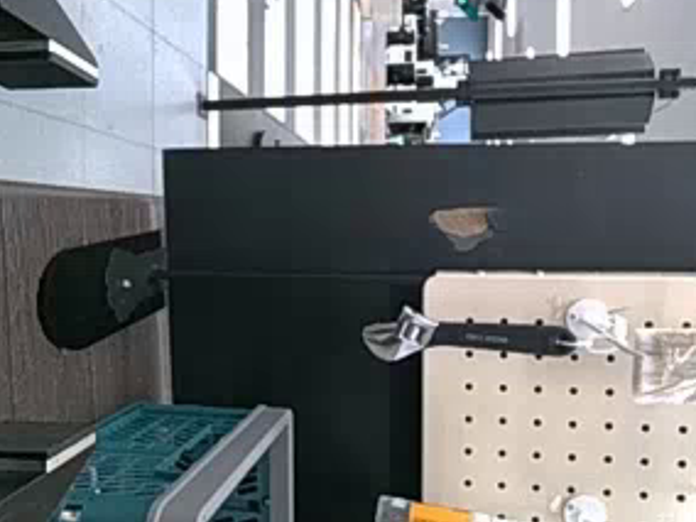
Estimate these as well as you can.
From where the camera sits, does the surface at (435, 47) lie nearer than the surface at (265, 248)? No.
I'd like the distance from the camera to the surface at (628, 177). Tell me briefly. I'd say 493mm.
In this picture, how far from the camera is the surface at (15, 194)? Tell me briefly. I'd estimate 359mm.
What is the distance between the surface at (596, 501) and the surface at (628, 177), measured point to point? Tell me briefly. The distance is about 290mm.
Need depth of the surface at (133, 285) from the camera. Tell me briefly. Estimated at 485mm.
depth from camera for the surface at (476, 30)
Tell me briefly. I'd estimate 4489mm.
